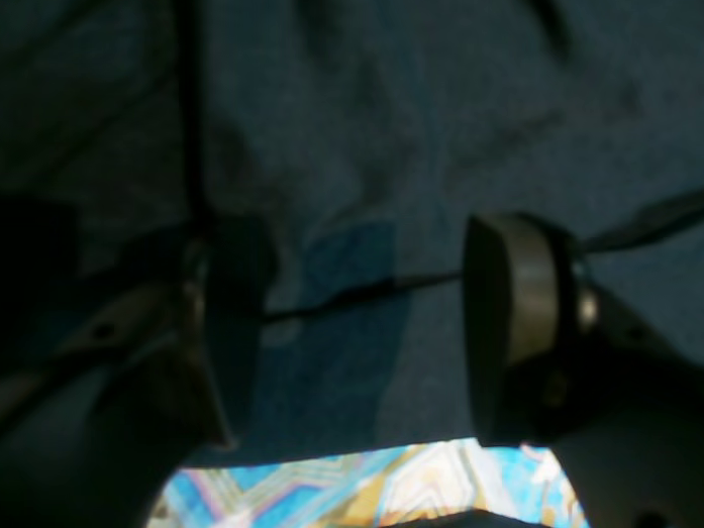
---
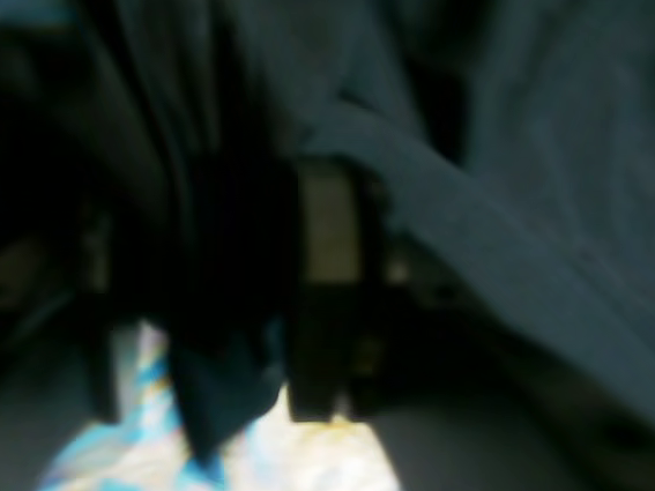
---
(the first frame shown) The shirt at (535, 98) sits 0.173 m from the camera.
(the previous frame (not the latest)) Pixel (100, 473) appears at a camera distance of 0.077 m.
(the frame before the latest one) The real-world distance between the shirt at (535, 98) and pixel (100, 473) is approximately 0.157 m.
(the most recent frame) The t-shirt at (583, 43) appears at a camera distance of 0.193 m.
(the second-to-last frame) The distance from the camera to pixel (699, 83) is 0.185 m.
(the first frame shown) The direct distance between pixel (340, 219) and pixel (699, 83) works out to 0.136 m.
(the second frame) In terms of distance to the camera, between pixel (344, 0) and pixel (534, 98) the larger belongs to pixel (534, 98).
